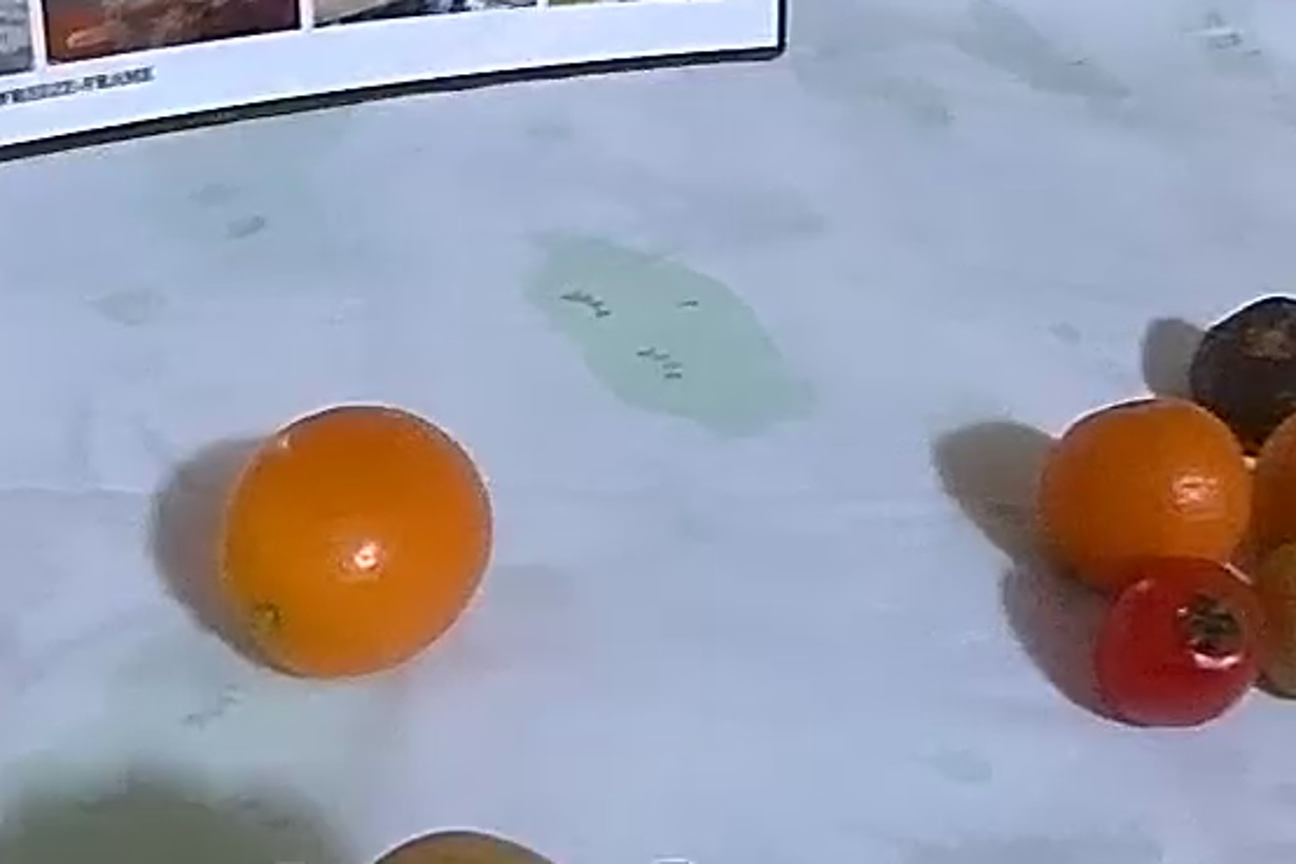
<question>If the frame stays fixed, which way must the picture move to put the lone orange at column 358, row 535 in the centre, left or right? Return JSON.</question>
<answer>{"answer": "right"}</answer>
<question>If you stood behind the camera looking the way it points, which hand would be on the side of the lone orange at column 358, row 535: right or left? Return JSON.</question>
<answer>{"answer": "left"}</answer>
